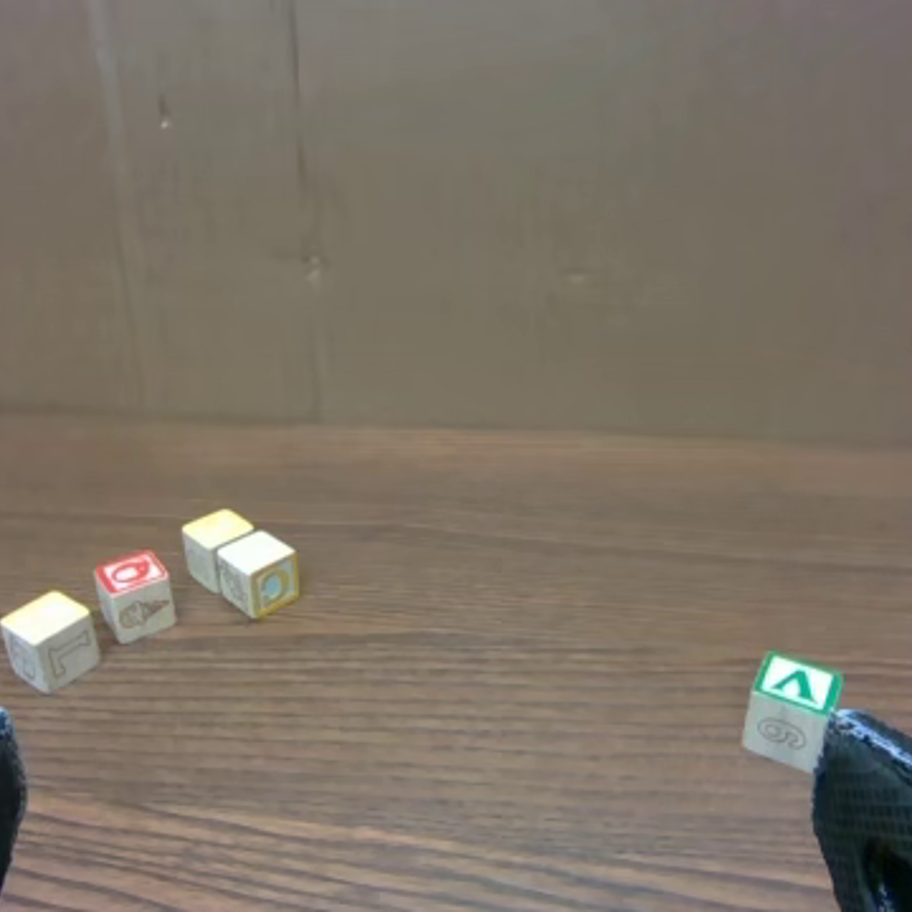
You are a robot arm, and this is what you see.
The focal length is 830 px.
1. For my lab report, what is the width of the red-faced cube, in millimeters? Leave out the unit.
32
2. How much jaw opening does the hammer-marked block at <51, 644> require, in millimeters? Leave out the unit.
41
3. What's the depth to the hammer-marked block at <51, 644>, in millimeters? Leave out the unit.
370
